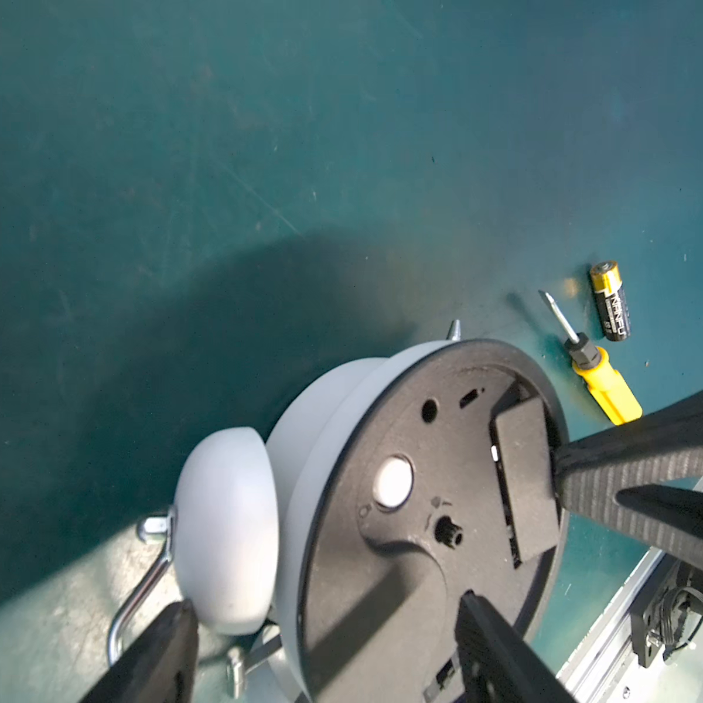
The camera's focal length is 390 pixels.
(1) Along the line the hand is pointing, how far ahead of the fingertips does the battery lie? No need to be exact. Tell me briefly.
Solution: Close to 167 millimetres.
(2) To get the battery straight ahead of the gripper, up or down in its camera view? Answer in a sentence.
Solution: The gripper should go up.
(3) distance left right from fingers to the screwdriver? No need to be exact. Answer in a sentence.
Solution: My estimate is 166 millimetres right.
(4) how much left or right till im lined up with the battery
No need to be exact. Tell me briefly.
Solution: About 167 millimetres right.
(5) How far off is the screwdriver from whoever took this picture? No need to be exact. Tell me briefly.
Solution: Roughly 238 millimetres.
